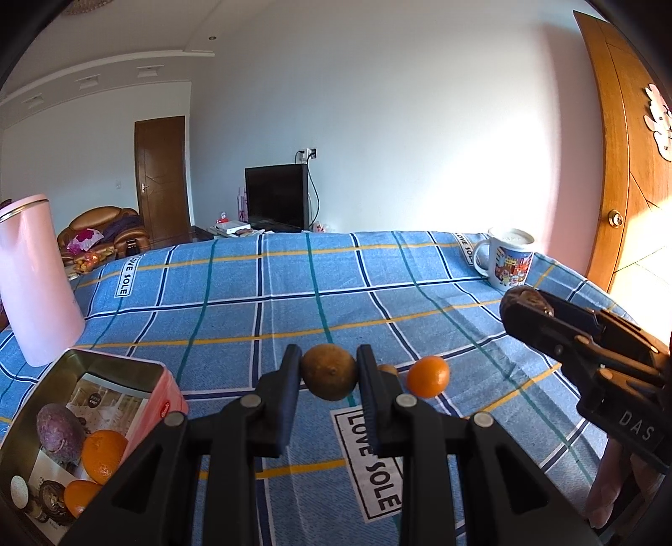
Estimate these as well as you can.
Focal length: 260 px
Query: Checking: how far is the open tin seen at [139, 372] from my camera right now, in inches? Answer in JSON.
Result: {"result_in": 6.5}
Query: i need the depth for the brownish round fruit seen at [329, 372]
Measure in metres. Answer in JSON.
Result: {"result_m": 0.105}
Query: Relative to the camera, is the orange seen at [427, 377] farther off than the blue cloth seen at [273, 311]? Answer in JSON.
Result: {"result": false}
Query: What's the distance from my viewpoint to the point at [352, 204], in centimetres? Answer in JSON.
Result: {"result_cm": 149.9}
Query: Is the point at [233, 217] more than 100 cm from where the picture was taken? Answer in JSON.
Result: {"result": true}
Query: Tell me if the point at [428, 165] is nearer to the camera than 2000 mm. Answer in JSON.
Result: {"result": true}
